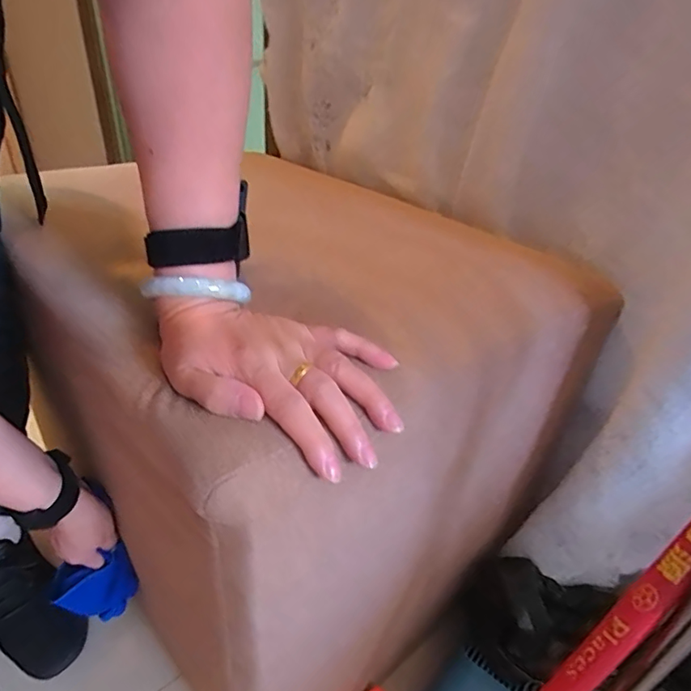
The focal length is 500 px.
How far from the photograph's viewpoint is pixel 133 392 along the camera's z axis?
0.283 m

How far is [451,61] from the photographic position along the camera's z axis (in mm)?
535

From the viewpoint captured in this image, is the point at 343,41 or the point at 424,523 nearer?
the point at 424,523

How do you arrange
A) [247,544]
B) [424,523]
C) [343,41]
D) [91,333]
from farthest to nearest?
[343,41] → [424,523] → [91,333] → [247,544]

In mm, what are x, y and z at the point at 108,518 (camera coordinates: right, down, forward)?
(-234, 170, 457)

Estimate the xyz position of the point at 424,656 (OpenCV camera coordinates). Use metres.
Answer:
(0.088, 0.350, 0.540)

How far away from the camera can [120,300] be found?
346 mm

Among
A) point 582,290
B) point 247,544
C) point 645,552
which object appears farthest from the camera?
point 645,552

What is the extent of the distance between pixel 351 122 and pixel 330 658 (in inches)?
23.07

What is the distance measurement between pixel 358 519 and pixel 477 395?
12.1cm

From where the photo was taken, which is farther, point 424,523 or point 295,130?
point 295,130

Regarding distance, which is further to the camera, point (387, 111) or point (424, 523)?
point (387, 111)

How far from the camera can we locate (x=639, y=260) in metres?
0.474

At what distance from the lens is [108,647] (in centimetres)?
51.8

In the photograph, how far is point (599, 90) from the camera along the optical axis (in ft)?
1.541

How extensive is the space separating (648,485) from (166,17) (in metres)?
0.471

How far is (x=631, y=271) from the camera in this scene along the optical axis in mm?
481

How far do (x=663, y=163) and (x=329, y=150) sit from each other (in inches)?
15.04

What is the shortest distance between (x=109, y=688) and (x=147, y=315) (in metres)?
0.442

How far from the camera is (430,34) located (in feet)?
1.798

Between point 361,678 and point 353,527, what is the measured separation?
0.881 ft

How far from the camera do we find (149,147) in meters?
0.287

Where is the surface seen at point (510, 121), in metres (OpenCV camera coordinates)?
(0.149, -0.202, 0.508)
